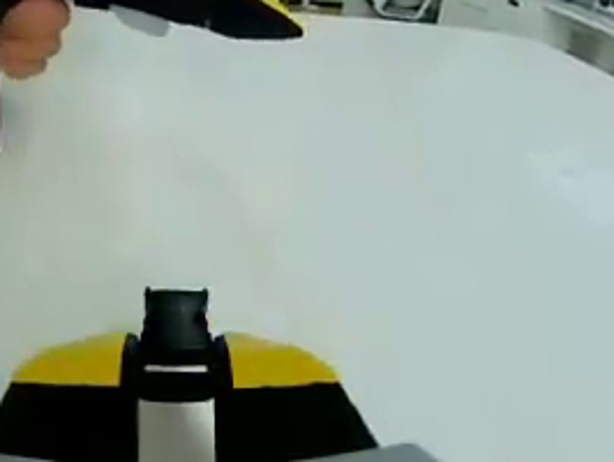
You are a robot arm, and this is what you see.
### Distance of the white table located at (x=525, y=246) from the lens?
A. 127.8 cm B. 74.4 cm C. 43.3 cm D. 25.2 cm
D

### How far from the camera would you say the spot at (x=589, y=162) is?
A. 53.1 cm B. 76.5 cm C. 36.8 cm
C

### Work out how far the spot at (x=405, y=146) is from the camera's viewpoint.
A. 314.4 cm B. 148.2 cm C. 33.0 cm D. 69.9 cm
C

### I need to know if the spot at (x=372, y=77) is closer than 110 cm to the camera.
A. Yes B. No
A

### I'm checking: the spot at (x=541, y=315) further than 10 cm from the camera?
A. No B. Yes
B

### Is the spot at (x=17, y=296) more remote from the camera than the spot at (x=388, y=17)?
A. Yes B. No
B

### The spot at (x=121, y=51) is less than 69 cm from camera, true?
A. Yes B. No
A

